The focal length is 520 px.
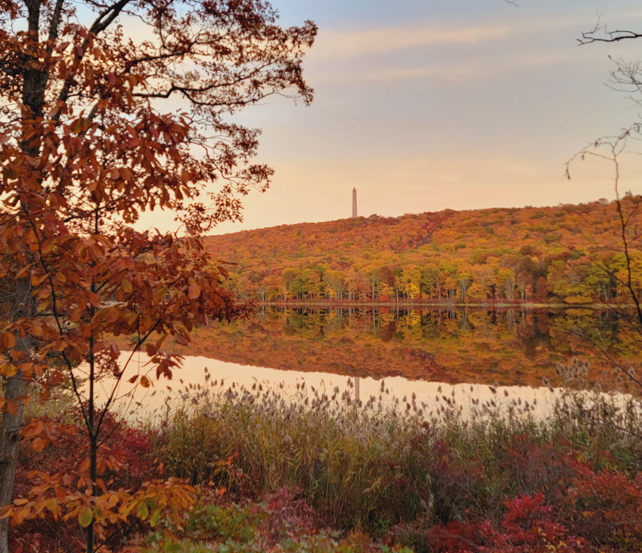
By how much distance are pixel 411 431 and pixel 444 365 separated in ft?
41.3

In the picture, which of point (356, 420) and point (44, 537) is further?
point (356, 420)

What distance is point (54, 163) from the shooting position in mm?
2921

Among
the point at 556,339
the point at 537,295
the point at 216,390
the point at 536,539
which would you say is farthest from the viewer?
the point at 537,295

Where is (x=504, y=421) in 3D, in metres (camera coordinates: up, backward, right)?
(-2.17, -7.61, 2.75)

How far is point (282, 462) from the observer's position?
6645 mm

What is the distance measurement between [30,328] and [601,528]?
4798 millimetres

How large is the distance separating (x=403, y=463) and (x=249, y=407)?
2860 millimetres

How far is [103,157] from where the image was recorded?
3.42 metres

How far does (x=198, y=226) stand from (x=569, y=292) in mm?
58340

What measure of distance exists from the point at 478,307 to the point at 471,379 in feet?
207

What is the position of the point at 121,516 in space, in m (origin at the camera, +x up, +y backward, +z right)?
(-1.20, -2.58, -1.00)

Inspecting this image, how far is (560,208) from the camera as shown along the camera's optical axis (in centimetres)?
5824

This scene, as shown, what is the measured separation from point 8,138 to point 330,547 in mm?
2920

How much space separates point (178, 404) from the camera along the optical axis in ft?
29.9

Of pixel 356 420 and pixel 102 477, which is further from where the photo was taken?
pixel 356 420

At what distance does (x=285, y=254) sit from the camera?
79.2m

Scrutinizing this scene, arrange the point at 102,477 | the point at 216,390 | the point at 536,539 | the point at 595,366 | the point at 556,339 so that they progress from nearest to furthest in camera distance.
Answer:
the point at 536,539 → the point at 102,477 → the point at 216,390 → the point at 595,366 → the point at 556,339

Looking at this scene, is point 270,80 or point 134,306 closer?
point 134,306

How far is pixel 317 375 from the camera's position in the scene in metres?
17.4

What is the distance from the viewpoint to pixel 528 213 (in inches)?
2809

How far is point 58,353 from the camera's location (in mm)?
4833

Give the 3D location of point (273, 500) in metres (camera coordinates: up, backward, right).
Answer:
(-2.44, -5.55, -0.52)
